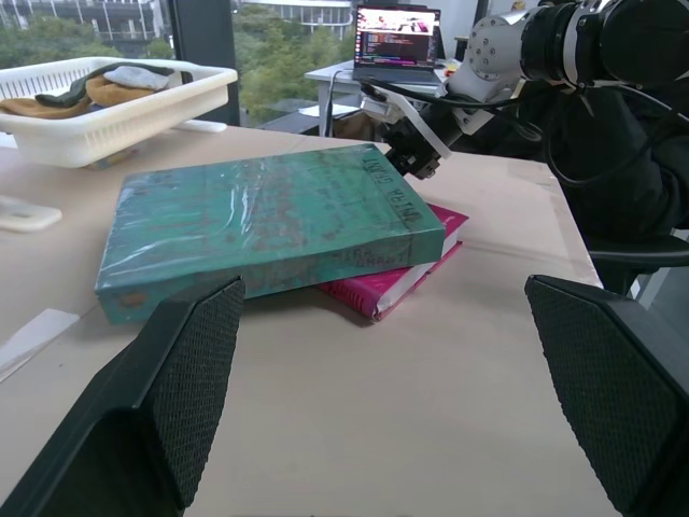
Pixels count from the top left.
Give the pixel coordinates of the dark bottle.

This photo doesn't show any dark bottle.

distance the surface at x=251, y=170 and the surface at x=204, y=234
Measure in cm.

about 11.5 centimeters

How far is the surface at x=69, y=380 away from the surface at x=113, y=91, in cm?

about 39.5 centimeters

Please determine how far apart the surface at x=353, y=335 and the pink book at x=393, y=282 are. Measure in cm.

about 4.9 centimeters

